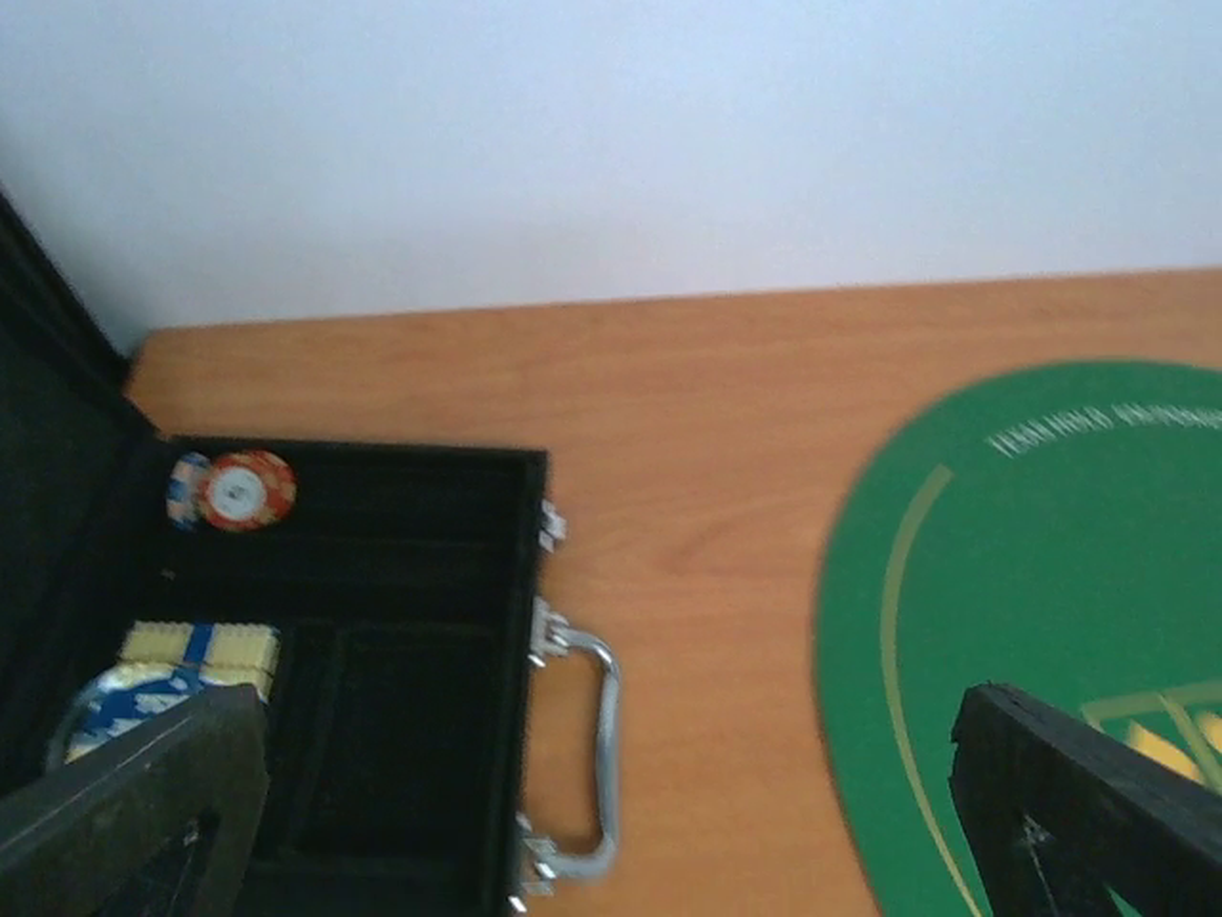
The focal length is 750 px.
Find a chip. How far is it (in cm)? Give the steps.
Pixel: (249, 488)
Opposite edges: (205, 490), (294, 490)
Size in the image = 294 − 205 = 89 px
True size ≈ 4.3 cm
Depth = focal length × true size / size in the image = 750 × 4.3 / 89 = 36.2 cm
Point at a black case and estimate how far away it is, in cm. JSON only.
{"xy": [396, 574], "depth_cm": 36.0}
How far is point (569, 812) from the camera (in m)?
0.317
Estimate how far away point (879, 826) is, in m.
0.316
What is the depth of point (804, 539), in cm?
40.3
